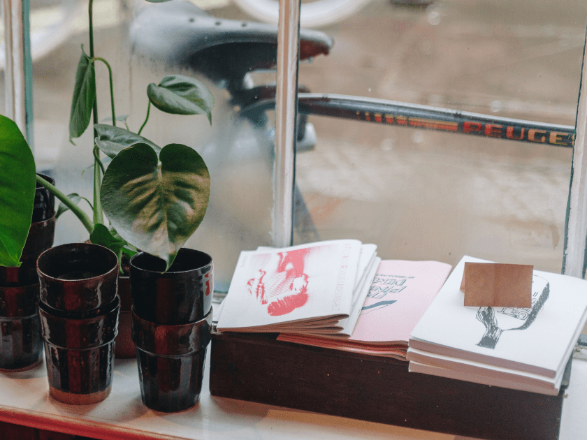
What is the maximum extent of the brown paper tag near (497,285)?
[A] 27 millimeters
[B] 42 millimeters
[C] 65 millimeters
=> [C]
